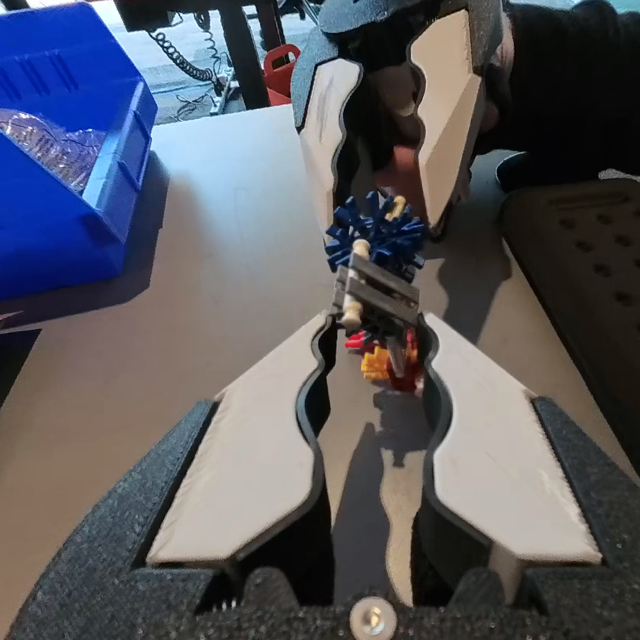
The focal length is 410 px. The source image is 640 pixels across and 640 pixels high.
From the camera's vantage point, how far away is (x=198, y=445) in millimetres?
84

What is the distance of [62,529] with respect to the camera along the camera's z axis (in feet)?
0.631

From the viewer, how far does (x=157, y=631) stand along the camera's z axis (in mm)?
54

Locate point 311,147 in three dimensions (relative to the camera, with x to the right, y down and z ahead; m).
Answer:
(-0.001, -0.072, 0.185)

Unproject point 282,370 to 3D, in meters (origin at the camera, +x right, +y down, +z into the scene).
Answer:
(-0.008, 0.013, 0.105)

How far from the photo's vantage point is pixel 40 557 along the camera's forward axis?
18.6 cm

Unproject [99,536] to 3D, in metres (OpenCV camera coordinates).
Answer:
(-0.034, 0.035, 0.068)

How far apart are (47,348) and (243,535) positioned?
10.04 inches

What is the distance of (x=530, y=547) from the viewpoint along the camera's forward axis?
0.056m

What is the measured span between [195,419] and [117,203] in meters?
0.241

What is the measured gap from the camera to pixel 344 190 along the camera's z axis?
175mm

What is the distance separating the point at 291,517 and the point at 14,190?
0.839ft

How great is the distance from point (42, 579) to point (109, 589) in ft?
0.036

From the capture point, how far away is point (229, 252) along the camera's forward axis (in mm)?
304

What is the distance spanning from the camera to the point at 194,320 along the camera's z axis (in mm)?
265

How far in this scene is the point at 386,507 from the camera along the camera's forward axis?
166mm

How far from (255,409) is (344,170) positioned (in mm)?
123
